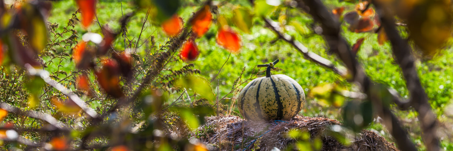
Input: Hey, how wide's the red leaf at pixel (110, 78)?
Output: 1.6 inches
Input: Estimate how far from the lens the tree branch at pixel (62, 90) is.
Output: 30.9 inches
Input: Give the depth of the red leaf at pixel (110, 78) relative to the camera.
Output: 26.7 inches
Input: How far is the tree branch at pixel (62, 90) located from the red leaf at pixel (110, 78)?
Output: 6.7 inches
